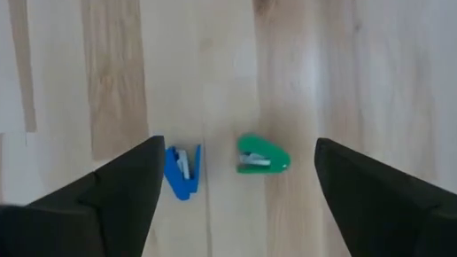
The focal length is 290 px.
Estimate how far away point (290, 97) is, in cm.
22.0
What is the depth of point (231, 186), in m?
0.223
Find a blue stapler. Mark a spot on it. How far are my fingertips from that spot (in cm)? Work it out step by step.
Where the fingertips would meet: at (243, 149), depth ≈ 10.9 cm
Blue stapler: at (182, 177), depth ≈ 20.8 cm
Forward = object depth - fingertip depth = 20.8 - 10.9 = 9.9 cm
Right of the fingertips ≈ -3.4 cm
Down from the fingertips ≈ 3.7 cm
Distance = √(forward² + right² + down²) = √(9.9² + (-3.4)² + 3.7²) = 11.1 cm
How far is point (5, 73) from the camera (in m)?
0.226
